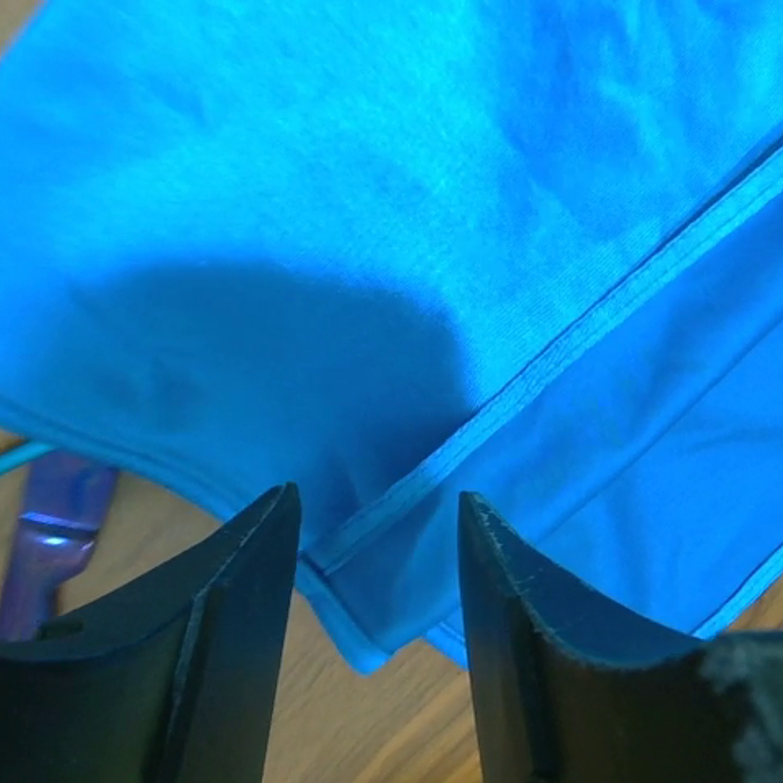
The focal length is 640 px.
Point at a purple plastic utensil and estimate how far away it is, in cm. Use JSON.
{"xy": [67, 495], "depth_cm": 15.8}
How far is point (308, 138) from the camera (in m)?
0.136
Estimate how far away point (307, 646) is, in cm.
19.1
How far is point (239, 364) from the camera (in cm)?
14.9
